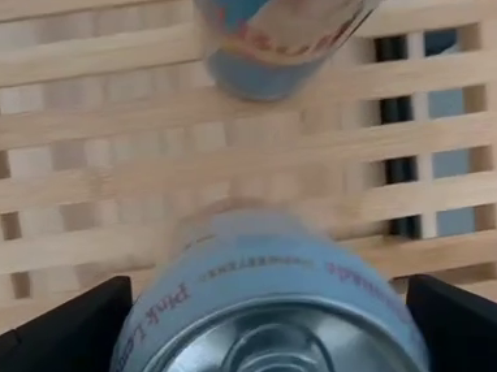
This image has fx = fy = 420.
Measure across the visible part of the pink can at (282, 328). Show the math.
True size ≈ 5.8 cm
Opposite edges: (121, 328), (416, 328)
Apparent size = 416 − 121 = 295 px
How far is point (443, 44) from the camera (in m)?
0.198
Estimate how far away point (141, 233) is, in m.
0.185
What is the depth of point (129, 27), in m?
0.181
